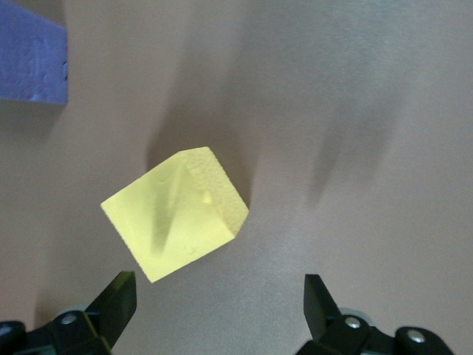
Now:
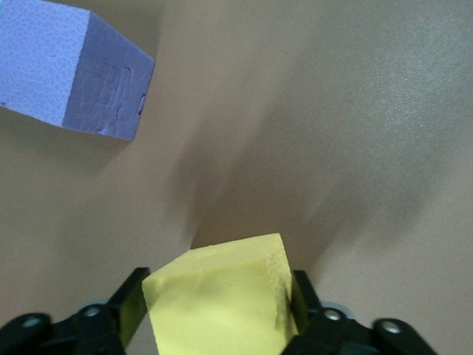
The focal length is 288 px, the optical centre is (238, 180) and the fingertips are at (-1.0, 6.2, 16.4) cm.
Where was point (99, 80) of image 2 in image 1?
[14, 52]
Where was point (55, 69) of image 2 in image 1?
out of view
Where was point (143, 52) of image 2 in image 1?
[50, 21]
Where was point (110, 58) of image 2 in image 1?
[18, 30]
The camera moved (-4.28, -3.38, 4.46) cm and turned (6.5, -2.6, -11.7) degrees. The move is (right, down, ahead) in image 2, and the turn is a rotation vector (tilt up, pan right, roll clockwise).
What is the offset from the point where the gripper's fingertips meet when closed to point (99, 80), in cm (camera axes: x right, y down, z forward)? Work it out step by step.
In image 1: (14, 52)
Lens distortion: small
Without the rotation = (14, 52) rotated by (-6.5, 2.6, 11.7) degrees = (69, 55)
Shift in x = 69 - 99 = -30 px
Pixels from centre = 69 - 238 = -169 px
Depth = (focal length * move right - pixels from centre * move ahead) / shift = (288 * (-4.28) - (-169) * 4.46) / (-30) = (-1232.64 - (-753.74)) / (-30) = -478.9 / (-30) = 16.0 cm
Right of the camera = (x - centre x) * depth / focal length = (99 - 238) * 16.0 / 288 = -7.7 cm
Down from the camera = (y - centre y) * depth / focal length = (80 - 180) * 16.0 / 288 = -5.6 cm
Offset = (right, down, depth) - fingertips = (-7.7, -5.6, 16.0) - (-1.0, 6.2, 16.4) = (-6.7, -11.8, -0.4) cm
If I closed now, would that point be between the fingertips? no
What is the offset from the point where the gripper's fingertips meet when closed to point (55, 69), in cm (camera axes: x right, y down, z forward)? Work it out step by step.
In image 1: out of view, so can't triangulate
Depth by eye ~ 14.5 cm
Right of the camera ~ -9.4 cm
Down from the camera ~ -5.7 cm
Offset = (right, down, depth) - fingertips = (-9.4, -5.7, 14.5) - (-1.0, 6.2, 16.4) = (-8.4, -11.9, -1.9) cm
If I closed now, would that point be between the fingertips? no
